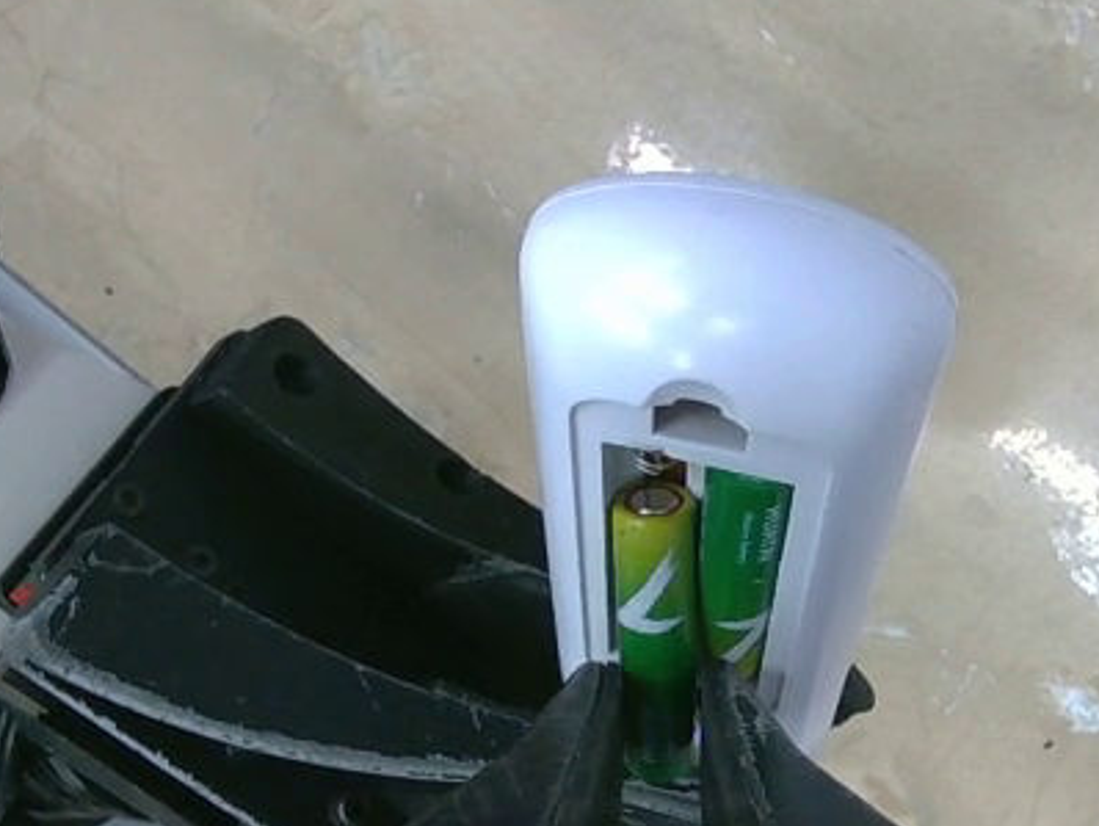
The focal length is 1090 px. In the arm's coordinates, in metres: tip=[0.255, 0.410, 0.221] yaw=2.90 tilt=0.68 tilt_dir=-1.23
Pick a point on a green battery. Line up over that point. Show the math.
Green battery: pixel (655, 509)
Spot straight below the gripper: (943, 414)
Error right in the picture ≈ 0.004 m
Error up in the picture ≈ 0.028 m, ignoring height (the point only appears below the landing spot because of the viewpoint)
Picture right, in the arm's axes = (cos(yaw), sin(yaw)) = (cos(2.90), sin(2.90)) = (-0.971, 0.239)
Picture up, in the arm's axes = (-sin(yaw), cos(yaw)) = (-0.239, -0.971)
Move = error right × picture right + error up × picture up = 0.004 × (-0.971, 0.239) + 0.028 × (-0.239, -0.971) = (-0.011, -0.026) m
Goal = tip + move = (0.255, 0.410) + (-0.011, -0.026) = (0.244, 0.384) m
Length of the move = √((-0.011)² + (-0.026)²) = 0.028 m
Lined up to begin with (within 0.02 m)? 0.028 ≥ 0.02, so no
